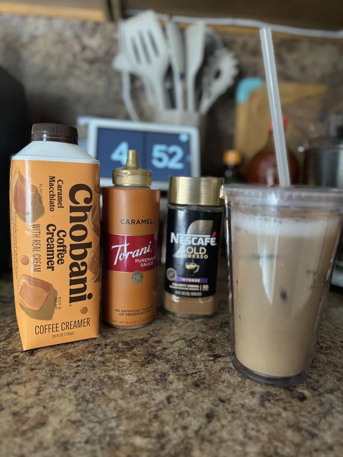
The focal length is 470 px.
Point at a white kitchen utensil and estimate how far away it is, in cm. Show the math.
Position in the image: (148, 51)
Endpoints: (138, 15), (163, 108)
Span in the image = √((163 - 138)² + (108 - 15)²) = 96 px
True span ≈ 15.6 cm
Distance from the camera = focal length · true span / span in the image = 470 · 15.6 / 96 = 76.4 cm
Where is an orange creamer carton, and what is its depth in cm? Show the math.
Position in the image: (56, 239)
Endpoints: (52, 124), (58, 343)
Span in the image = √((58 - 52)² + (343 - 124)²) = 219 px
True span ≈ 20.2 cm
Distance from the camera = focal length · true span / span in the image = 470 · 20.2 / 219 = 43.4 cm
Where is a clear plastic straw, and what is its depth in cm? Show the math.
Position in the image: (274, 105)
Endpoints: (264, 27), (286, 185)
Span in the image = √((286 - 264)² + (185 - 27)²) = 160 px
True span ≈ 14.1 cm
Distance from the camera = focal length · true span / span in the image = 470 · 14.1 / 160 = 41.4 cm
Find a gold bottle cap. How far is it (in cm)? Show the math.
Position in the image: (195, 191)
Endpoints: (169, 189), (219, 192)
Span in the image = √((219 - 169)² + (192 - 189)²) = 50 px
True span ≈ 5.2 cm
Distance from the camera = focal length · true span / span in the image = 470 · 5.2 / 50 = 48.9 cm
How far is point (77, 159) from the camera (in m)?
0.423
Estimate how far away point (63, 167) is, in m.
0.420
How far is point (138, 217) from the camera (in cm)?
46.3
